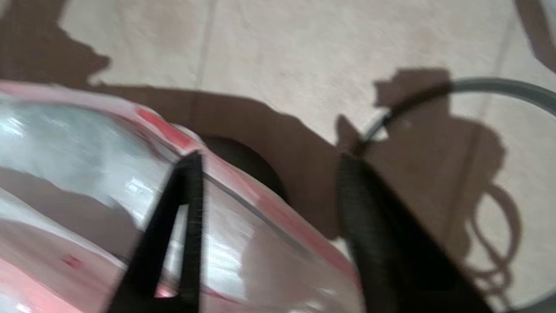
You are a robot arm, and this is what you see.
(1) From where this photo was taken, how far away is the surface at column 448, row 217? Measure in inches.
Solution: 17.6 inches
(2) What depth would a depth sensor at the camera report for the surface at column 520, row 274? Measure in inches.
Solution: 17.1 inches
(3) What's the camera depth reading for the surface at column 433, row 57? Measure in inches.
Solution: 17.2 inches
(4) Looking at this photo, what's the depth of the surface at column 440, row 2? Measure in inches.
Solution: 17.0 inches
